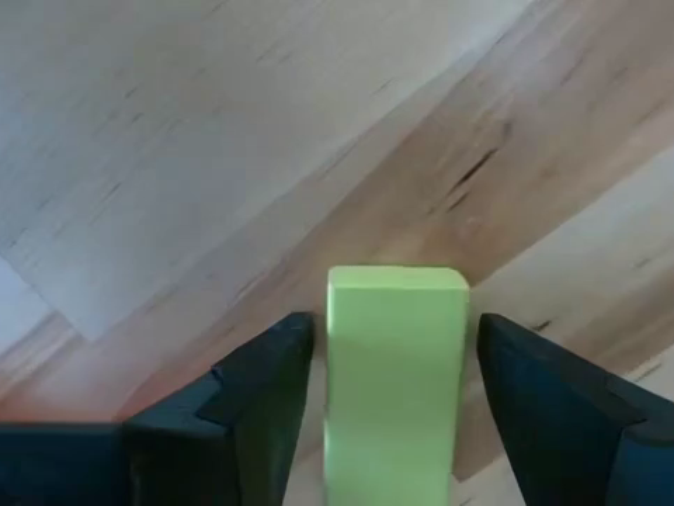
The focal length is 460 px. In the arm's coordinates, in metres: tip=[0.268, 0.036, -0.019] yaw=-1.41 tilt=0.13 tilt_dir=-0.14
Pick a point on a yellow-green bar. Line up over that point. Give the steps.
Yellow-green bar: pixel (395, 368)
Going straight down, the gripper lands at: (403, 336)
Gap right in the image ≈ -0.004 m
Gap up in the image ≈ 0.001 m
Image right, in the arm's axes = (cos(yaw), sin(yaw)) = (cos(-1.41), sin(-1.41)) = (0.160, -0.987)
Image up, in the arm's axes = (-sin(yaw), cos(yaw)) = (0.987, 0.160)
Move = gap right * image right + gap up * image up = -0.004 * (0.160, -0.987) + 0.001 * (0.987, 0.160) = (0.000, 0.004) m
Goal = tip + move = (0.268, 0.036) + (0.000, 0.004) = (0.268, 0.040) m
Distance to move = sqrt(0.000^2 + 0.004^2) = 0.004 m
Lined up already (within 0.02 m)? 0.004 < 0.02, so yes
